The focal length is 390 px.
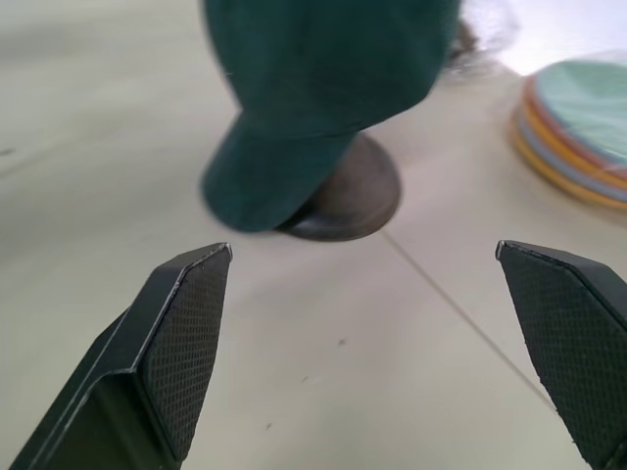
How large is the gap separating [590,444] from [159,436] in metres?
0.074

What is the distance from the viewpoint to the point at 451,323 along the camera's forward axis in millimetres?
286

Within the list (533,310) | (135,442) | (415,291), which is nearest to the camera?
(135,442)

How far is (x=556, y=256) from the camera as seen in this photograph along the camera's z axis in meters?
0.082

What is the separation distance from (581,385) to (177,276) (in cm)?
7.7

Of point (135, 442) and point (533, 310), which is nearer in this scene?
point (135, 442)

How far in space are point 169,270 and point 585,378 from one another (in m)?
0.080

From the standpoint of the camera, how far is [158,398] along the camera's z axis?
6.1 cm

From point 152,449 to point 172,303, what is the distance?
0.080 ft

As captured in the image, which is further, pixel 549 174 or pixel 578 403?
pixel 549 174

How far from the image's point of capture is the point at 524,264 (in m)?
0.090

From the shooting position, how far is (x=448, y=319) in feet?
0.945

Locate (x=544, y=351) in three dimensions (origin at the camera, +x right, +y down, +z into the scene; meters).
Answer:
(0.050, 0.025, 0.082)

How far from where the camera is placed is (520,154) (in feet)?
1.468

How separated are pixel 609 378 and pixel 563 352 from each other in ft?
0.038

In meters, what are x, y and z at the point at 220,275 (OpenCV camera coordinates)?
(-0.021, 0.010, 0.093)

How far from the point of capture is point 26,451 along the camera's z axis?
2.00 inches

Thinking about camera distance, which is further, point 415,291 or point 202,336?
point 415,291

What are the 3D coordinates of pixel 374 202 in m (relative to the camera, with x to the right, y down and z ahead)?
(0.060, -0.030, 0.353)

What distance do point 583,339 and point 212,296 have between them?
0.073 meters

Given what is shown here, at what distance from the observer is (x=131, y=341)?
0.061 m

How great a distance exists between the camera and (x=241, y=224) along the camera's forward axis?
1.006ft

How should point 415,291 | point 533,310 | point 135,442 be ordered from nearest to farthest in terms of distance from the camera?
point 135,442 < point 533,310 < point 415,291
